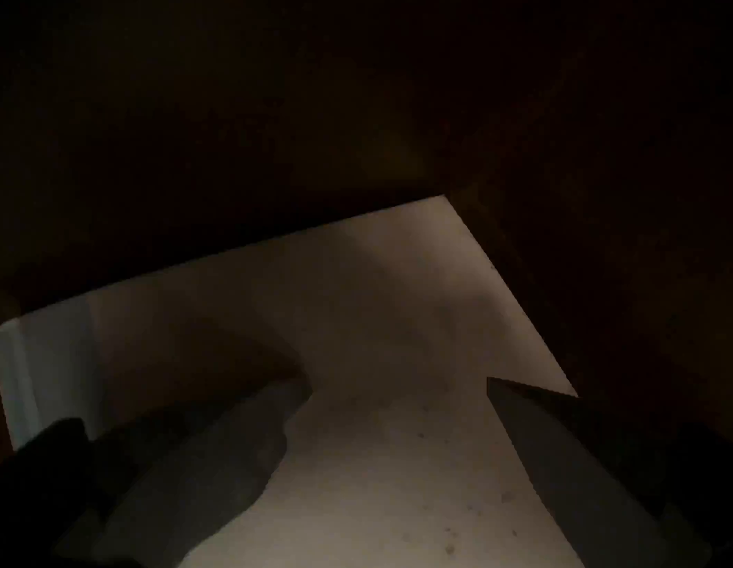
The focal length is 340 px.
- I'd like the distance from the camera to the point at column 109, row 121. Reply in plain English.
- The point at column 109, row 121 is at a depth of 2.8in.
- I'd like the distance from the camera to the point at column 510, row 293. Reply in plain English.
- The point at column 510, row 293 is at a depth of 6.0in.
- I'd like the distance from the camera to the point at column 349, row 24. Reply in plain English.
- The point at column 349, row 24 is at a depth of 3.2in.
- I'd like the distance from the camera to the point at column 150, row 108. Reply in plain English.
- The point at column 150, row 108 is at a depth of 3.0in.
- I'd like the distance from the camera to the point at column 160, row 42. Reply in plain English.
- The point at column 160, row 42 is at a depth of 2.5in.
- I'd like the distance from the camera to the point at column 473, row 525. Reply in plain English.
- The point at column 473, row 525 is at a depth of 4.0in.
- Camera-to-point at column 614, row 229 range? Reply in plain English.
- The distance between the lens and the point at column 614, row 229 is 5.7in.
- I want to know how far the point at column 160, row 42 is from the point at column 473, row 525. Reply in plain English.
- The real-world distance between the point at column 160, row 42 and the point at column 473, row 525 is approximately 6.3in.
